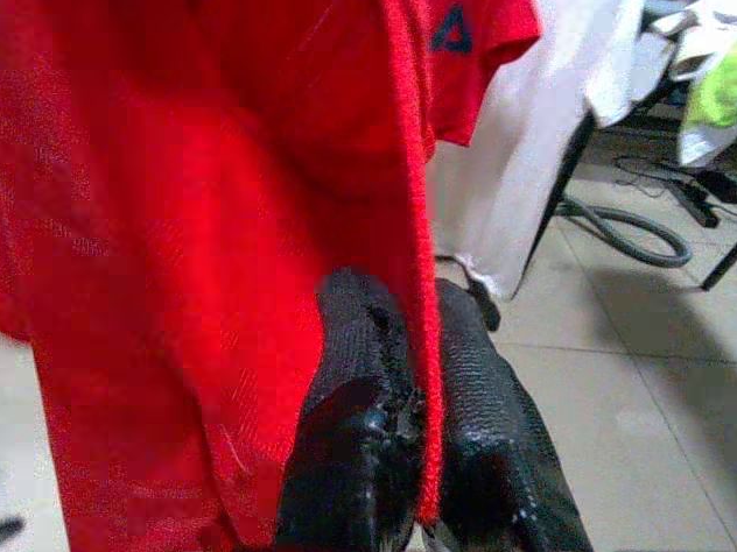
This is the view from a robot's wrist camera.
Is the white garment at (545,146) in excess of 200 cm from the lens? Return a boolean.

false

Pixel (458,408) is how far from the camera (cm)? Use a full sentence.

In camera coordinates, pixel (458,408) has a depth of 6 cm.

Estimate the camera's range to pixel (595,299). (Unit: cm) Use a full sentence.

The estimated depth of pixel (595,299) from the camera is 119 cm.

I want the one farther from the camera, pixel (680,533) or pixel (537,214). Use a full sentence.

Between pixel (680,533) and pixel (537,214), the one lying at greater depth is pixel (537,214).

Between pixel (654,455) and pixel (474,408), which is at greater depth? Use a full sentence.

Between pixel (474,408) and pixel (654,455), the one that lies farther from the camera is pixel (654,455).

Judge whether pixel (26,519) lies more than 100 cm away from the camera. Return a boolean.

false

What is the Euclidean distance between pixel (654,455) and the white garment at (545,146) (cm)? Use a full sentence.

The straight-line distance between pixel (654,455) and the white garment at (545,146) is 64 cm.

